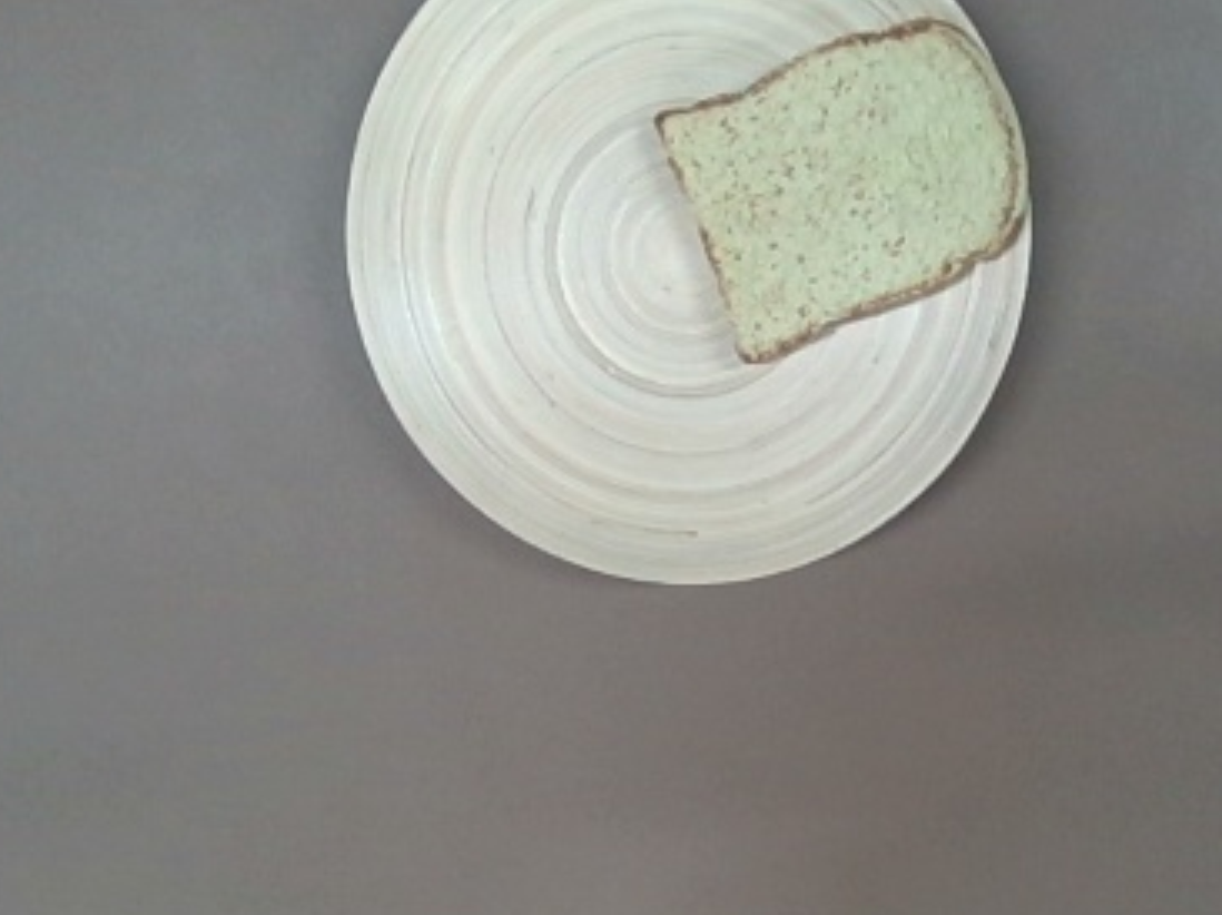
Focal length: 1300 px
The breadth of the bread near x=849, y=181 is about 5.5 inches.
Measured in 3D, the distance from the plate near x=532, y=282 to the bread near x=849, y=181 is 6.0 inches.
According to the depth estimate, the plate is 23.6 inches from the camera.
